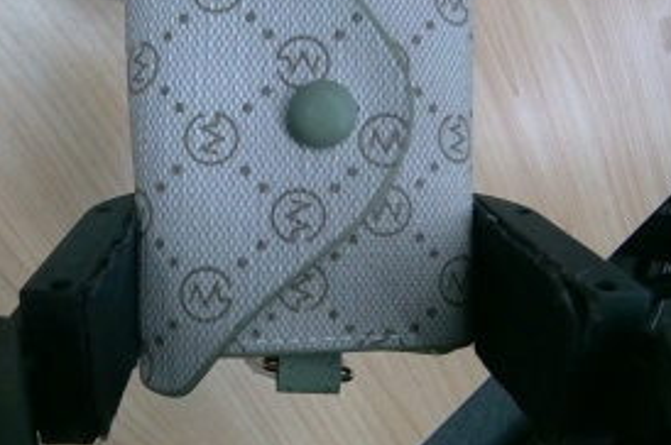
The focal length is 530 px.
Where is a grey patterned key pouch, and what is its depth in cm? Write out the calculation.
Location: (299, 8)
Edge pixels: (135, 149), (468, 149)
Apparent span = 468 - 135 = 333 px
Physical span: about 5.4 cm
Distance from the camera = focal length * physical span / apparent span = 530 * 5.4 / 333 = 8.6 cm
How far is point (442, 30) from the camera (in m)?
0.084
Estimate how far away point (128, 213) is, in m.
0.087
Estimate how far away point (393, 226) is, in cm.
8.5
